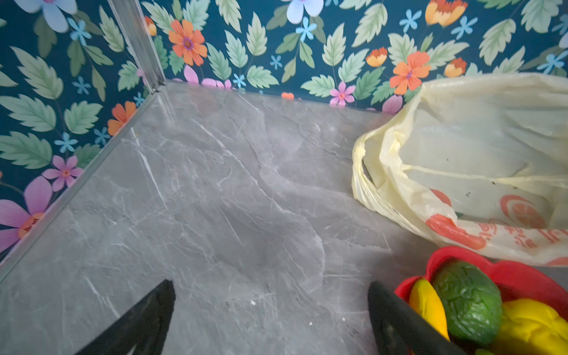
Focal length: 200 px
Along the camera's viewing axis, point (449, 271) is 21.8 cm out.
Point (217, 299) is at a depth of 23.8 cm.
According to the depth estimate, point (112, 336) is 5.9 cm from the camera.
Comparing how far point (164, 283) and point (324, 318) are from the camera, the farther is point (324, 318).
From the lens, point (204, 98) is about 46.2 cm away.
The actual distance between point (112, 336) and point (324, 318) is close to 23.1 cm.
